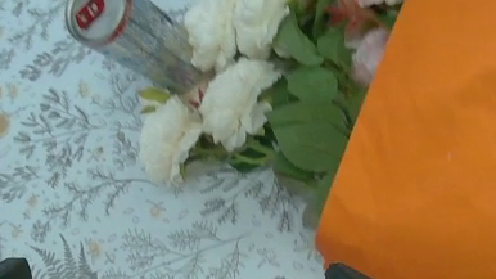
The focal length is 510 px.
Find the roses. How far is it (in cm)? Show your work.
Pixel: (235, 93)
Edge pixels: (222, 145), (250, 60)
Size in pixels = sqrt((250 - 222)^2 + (145 - 60)^2) = 89 px
True size: about 6.8 cm
Depth = focal length * true size / size in pixels = 510 * 6.8 / 89 = 39.0 cm
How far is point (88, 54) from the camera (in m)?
0.514
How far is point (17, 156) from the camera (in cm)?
55.2
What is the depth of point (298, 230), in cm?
40.9
